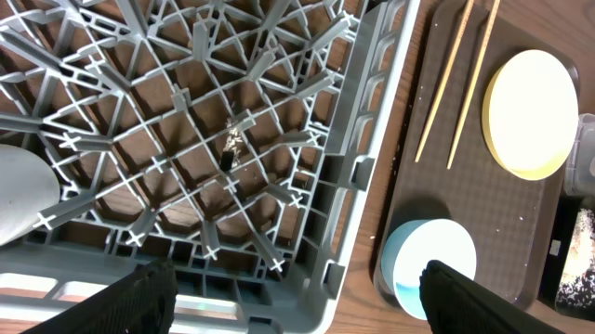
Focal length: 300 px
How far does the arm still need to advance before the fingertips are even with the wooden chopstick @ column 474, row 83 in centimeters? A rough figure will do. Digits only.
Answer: 34
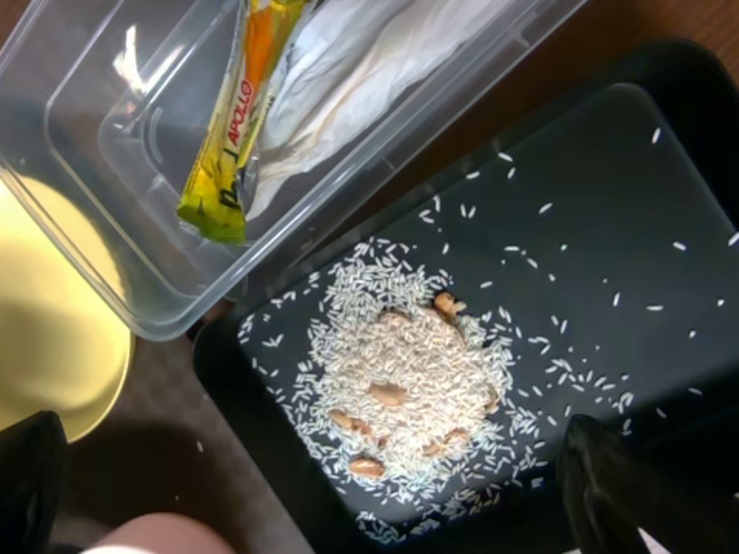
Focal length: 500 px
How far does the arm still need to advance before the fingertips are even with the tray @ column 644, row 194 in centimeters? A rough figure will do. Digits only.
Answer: 16
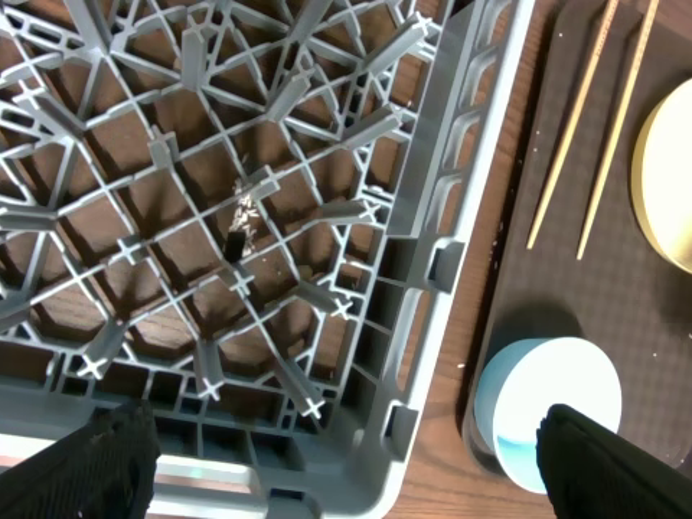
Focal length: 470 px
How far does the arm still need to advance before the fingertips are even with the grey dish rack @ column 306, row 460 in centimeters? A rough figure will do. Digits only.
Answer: 13
